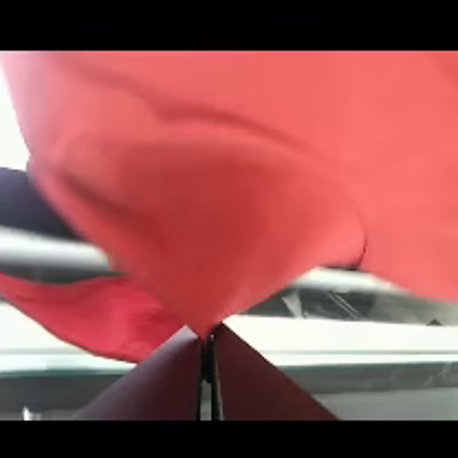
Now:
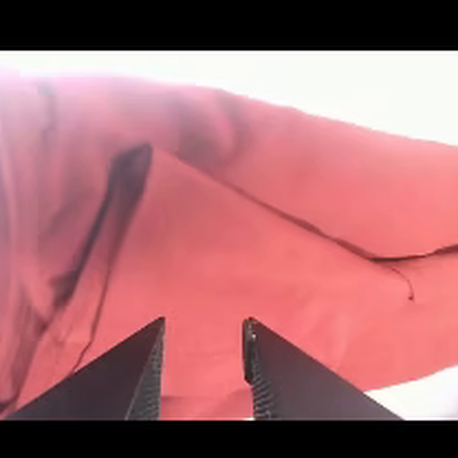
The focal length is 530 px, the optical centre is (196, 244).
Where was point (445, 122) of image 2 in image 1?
out of view
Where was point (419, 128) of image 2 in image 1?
out of view
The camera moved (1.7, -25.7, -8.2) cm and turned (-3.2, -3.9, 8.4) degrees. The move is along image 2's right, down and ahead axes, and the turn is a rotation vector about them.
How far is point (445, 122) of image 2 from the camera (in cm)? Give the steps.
Same point in image 1: out of view, so can't triangulate
Depth ≈ 31.3 cm
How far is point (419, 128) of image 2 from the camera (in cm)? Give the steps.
Same point in image 1: out of view, so can't triangulate
Depth ≈ 30.6 cm
